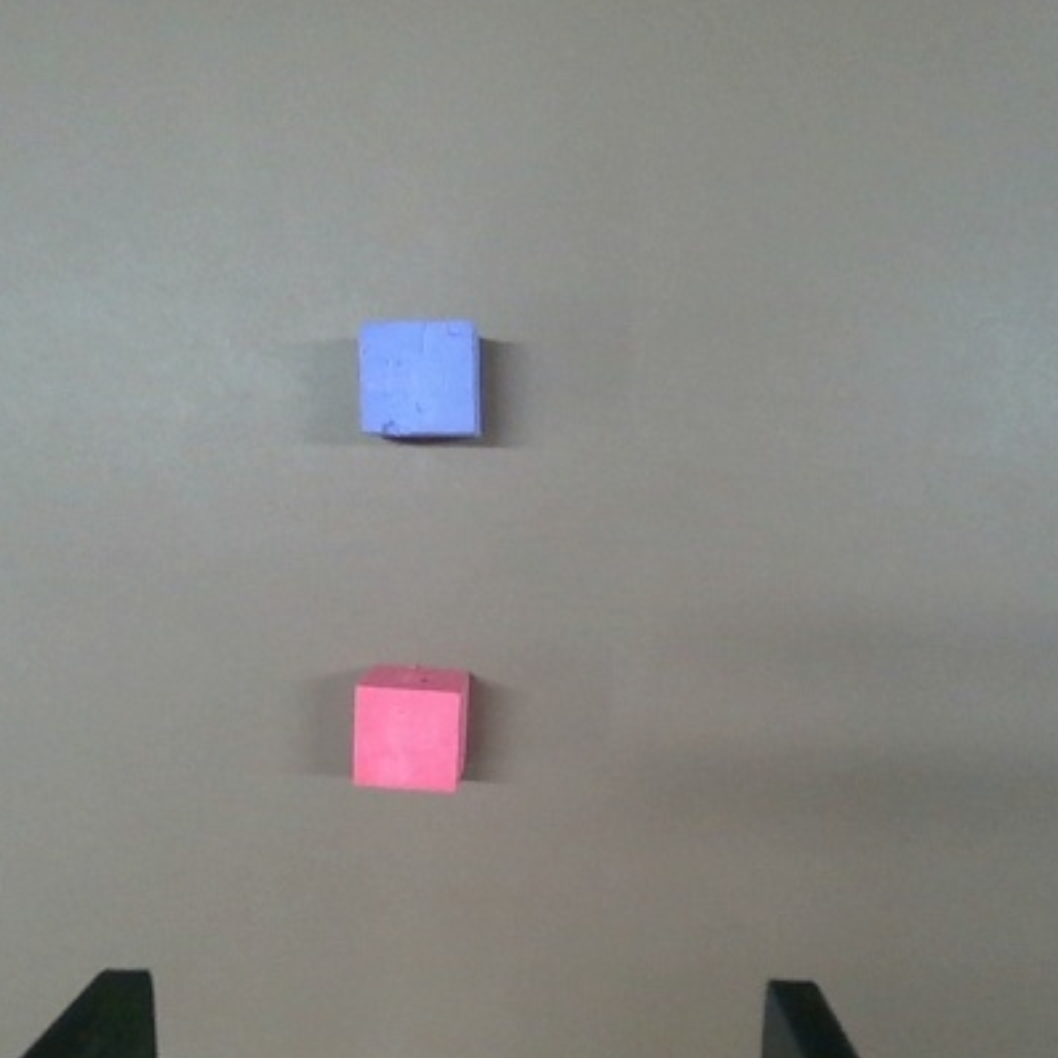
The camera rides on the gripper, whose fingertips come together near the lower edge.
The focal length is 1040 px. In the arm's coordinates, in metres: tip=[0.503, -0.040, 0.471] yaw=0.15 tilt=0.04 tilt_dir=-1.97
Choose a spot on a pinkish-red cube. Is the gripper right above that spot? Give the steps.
Pinkish-red cube: at (414, 731)
Where the gripper would land: (526, 653)
Gap right in the image: about -0.064 m
Gap up in the image: about -0.036 m
Image right, in the arm's axes = (cos(yaw), sin(yaw)) = (cos(0.15), sin(0.15)) = (0.989, 0.149)
Image up, in the arm's axes = (-sin(yaw), cos(yaw)) = (-0.149, 0.989)
Move = gap right * image right + gap up * image up = -0.064 * (0.989, 0.149) + (-0.036) * (-0.149, 0.989) = (-0.058, -0.045) m
Goal = tip + move = (0.503, -0.040) + (-0.058, -0.045) = (0.445, -0.085) m
Distance to move = sqrt((-0.058)^2 + (-0.045)^2) = 0.073 m
Lined up (within 0.02 m)? 0.073 >= 0.02, so no
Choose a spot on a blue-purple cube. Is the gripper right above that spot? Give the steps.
Blue-purple cube: at (422, 379)
Where the gripper would land: (526, 653)
Gap right in the image: about -0.052 m
Gap up in the image: about 0.159 m
Image right, in the arm's axes = (cos(yaw), sin(yaw)) = (cos(0.15), sin(0.15)) = (0.989, 0.149)
Image up, in the arm's axes = (-sin(yaw), cos(yaw)) = (-0.149, 0.989)
Move = gap right * image right + gap up * image up = -0.052 * (0.989, 0.149) + 0.159 * (-0.149, 0.989) = (-0.075, 0.150) m
Goal = tip + move = (0.503, -0.040) + (-0.075, 0.150) = (0.428, 0.110) m
Distance to move = sqrt((-0.075)^2 + 0.150^2) = 0.168 m
Lined up (within 0.02 m)? 0.168 >= 0.02, so no
